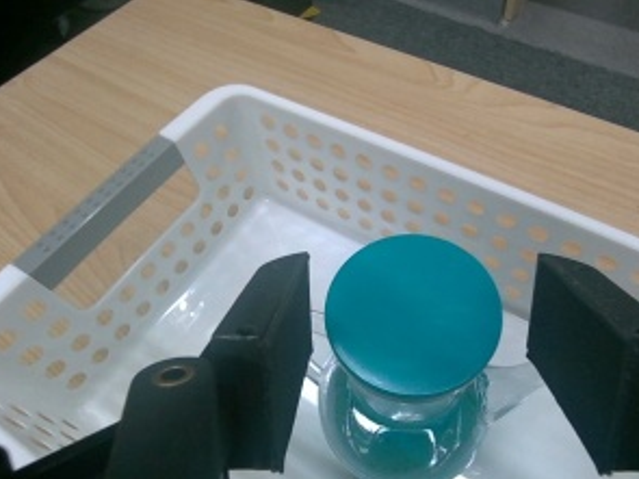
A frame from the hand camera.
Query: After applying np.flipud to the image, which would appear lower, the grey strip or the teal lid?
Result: The grey strip.
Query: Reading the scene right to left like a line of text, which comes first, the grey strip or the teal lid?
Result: The teal lid.
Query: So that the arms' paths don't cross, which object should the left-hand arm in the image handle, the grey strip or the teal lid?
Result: The grey strip.
